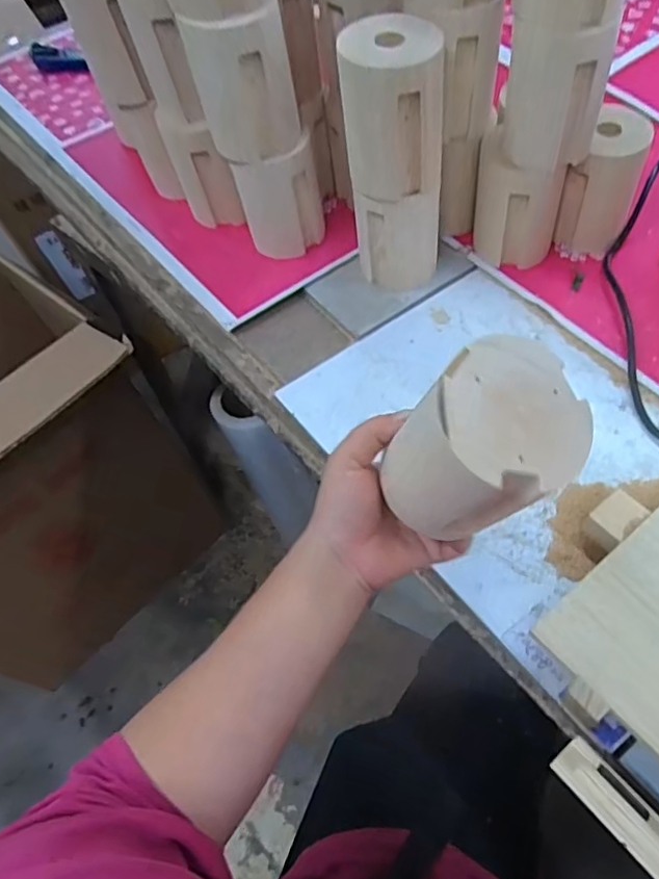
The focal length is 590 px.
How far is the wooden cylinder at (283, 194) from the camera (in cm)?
58.9
